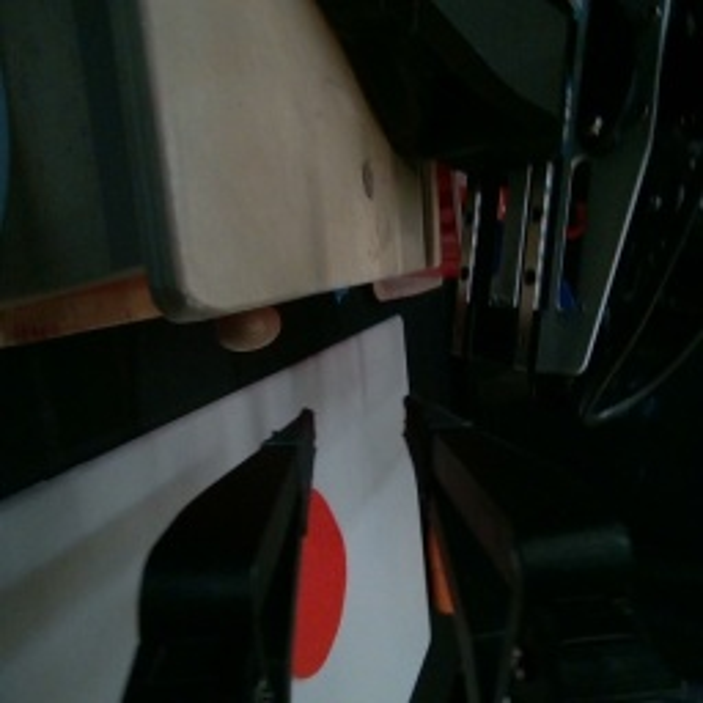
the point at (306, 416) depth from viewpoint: 13.5 centimeters.
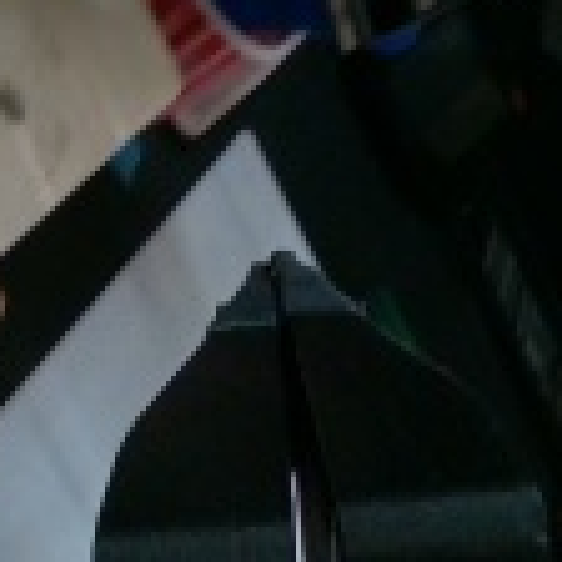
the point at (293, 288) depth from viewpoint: 12.9 centimeters.
